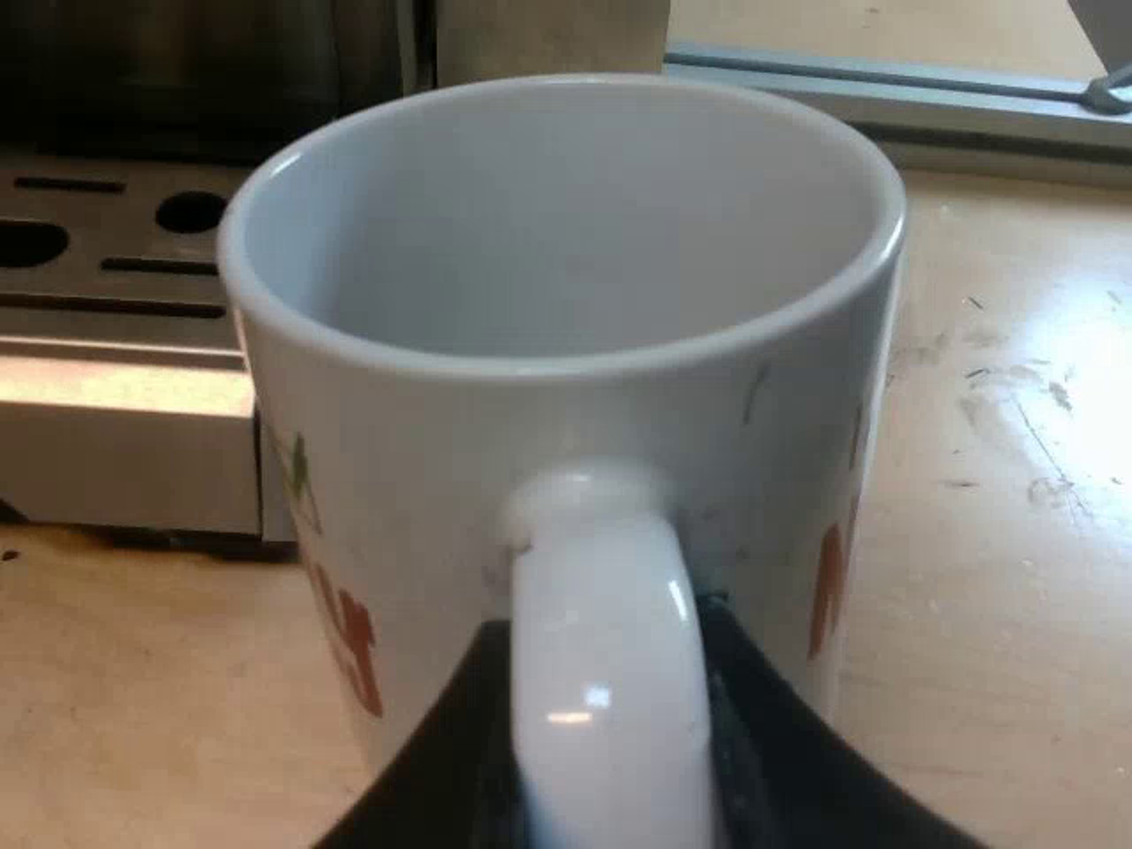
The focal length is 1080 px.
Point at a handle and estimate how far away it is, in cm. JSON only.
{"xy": [602, 673], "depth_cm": 8.5}
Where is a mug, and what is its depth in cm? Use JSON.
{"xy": [566, 301], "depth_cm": 17.4}
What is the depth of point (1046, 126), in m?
0.416
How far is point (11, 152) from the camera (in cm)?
30.2
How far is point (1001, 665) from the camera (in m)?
0.281
